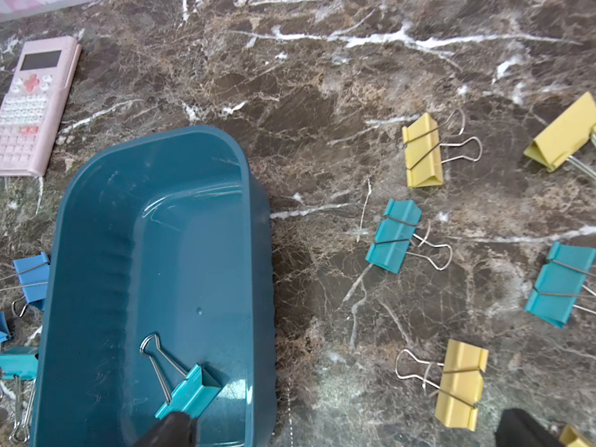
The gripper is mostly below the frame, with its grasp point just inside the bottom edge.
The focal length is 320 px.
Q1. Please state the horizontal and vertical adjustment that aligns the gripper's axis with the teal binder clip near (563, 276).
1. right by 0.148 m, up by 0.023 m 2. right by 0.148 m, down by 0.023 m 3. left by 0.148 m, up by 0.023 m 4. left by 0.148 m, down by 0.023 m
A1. 2. right by 0.148 m, down by 0.023 m

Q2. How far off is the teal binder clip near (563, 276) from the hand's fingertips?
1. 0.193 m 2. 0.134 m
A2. 1. 0.193 m

